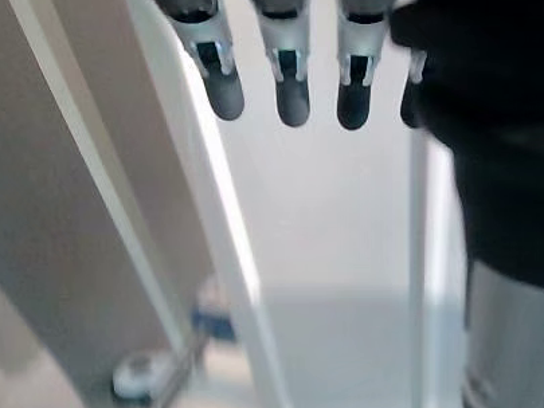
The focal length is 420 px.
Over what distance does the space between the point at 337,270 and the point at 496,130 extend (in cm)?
21.8

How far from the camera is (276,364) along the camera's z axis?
340 millimetres

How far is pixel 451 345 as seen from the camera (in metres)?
0.247

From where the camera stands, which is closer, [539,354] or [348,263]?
[539,354]

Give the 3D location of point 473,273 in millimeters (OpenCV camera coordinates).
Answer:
(35, 12, 69)

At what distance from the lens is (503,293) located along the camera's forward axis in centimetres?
6.5

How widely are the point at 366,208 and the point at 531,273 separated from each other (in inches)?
7.02

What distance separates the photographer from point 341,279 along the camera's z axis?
26.7 cm

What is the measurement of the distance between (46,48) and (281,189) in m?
0.472

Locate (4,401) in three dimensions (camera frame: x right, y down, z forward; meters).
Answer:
(-0.381, 0.288, 0.642)

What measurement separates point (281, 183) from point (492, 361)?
0.631 feet

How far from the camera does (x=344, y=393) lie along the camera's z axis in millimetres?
319

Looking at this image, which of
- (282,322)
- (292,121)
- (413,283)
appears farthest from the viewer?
(282,322)

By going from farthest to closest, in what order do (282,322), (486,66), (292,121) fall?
(282,322)
(292,121)
(486,66)

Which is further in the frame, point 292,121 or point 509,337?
point 292,121

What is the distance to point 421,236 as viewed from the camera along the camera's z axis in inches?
8.92

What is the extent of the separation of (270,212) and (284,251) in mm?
29

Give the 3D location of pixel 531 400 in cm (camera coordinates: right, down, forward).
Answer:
(5.0, 3.8, 7.1)

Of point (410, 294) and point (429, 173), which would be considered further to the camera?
point (410, 294)

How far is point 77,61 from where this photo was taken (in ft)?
1.997

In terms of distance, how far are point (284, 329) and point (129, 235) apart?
41.0 cm

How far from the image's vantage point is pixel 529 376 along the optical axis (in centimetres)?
6.9

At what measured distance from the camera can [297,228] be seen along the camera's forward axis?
26.6cm
